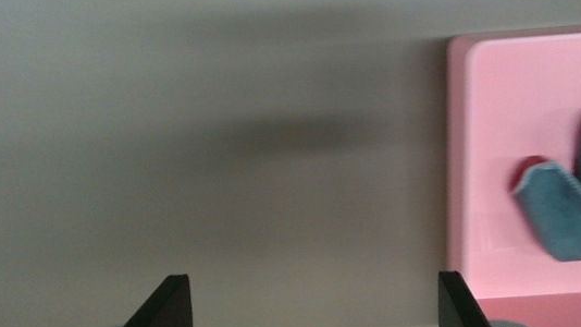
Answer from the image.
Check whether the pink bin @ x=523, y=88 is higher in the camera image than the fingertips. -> Yes.
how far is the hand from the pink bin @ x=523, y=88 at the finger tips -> Something like 31.6 centimeters.
